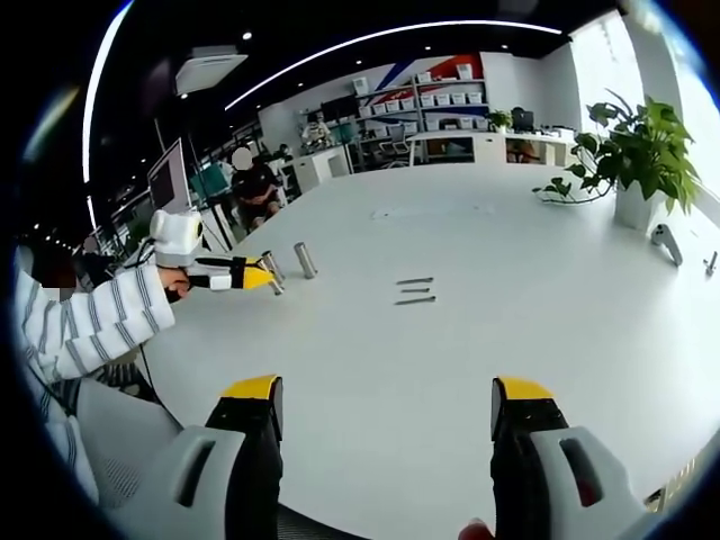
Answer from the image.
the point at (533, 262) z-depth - 12.6 in.
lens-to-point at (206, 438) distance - 2.6 in.
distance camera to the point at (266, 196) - 81.8 in.
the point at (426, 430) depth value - 6.9 in.
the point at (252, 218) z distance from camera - 81.9 in.
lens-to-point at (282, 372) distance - 10.1 in.
